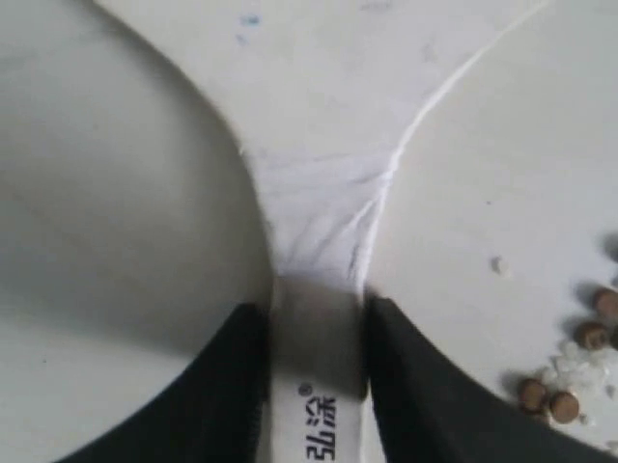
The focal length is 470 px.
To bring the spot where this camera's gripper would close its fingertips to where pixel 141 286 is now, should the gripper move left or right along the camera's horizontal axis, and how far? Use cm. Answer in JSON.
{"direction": "left", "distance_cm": 4.2}

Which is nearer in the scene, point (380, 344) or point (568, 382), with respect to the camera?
point (380, 344)

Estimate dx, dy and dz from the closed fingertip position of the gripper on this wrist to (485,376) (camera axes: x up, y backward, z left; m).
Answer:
(-0.011, -0.002, -0.044)

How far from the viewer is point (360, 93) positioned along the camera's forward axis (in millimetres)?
100

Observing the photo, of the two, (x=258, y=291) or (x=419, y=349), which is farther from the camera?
(x=258, y=291)

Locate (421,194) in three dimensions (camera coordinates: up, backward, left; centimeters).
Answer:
(0.4, -10.9, -2.6)

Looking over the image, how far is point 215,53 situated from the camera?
98mm

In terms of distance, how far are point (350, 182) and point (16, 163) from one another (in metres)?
0.075

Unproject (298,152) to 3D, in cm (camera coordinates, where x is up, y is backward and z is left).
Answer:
(1.2, -10.2, 0.2)

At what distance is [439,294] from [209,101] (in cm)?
7.0

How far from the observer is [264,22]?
9.7cm

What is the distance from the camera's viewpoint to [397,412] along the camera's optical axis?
8.5cm

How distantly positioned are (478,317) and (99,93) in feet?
0.336

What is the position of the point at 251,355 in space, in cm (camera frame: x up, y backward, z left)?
(-2.9, -9.5, 1.1)

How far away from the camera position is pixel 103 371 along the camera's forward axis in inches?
4.78

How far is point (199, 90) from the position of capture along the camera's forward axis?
100 mm

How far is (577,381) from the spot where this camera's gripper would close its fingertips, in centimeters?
6.8

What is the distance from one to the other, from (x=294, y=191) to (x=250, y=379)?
3.9 cm

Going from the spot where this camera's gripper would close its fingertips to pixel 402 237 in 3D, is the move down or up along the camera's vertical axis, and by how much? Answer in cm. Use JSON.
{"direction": "up", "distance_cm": 2.5}

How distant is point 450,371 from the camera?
8.2 cm

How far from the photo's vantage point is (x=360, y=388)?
0.110 m

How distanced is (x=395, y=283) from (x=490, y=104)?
0.151 feet

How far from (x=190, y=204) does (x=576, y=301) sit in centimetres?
9.6

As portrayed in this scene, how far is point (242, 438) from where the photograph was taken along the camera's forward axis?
86 millimetres
